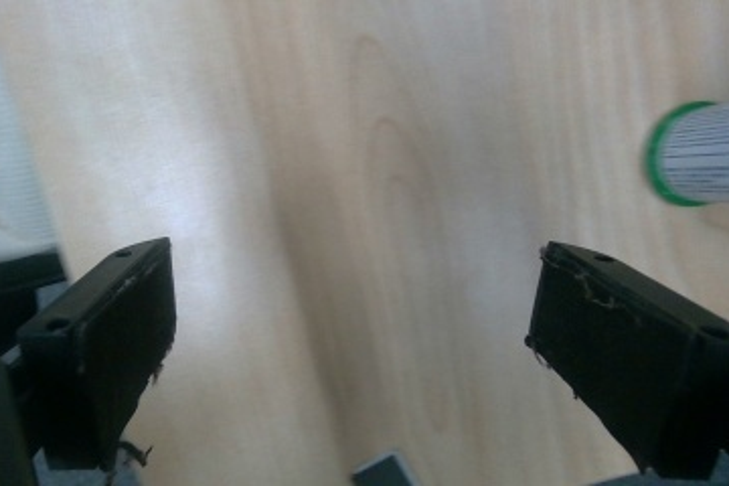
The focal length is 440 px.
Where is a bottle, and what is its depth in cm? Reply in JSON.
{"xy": [697, 152], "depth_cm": 15.0}
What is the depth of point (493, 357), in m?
0.176
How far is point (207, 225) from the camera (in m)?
0.162
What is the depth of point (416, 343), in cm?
17.3
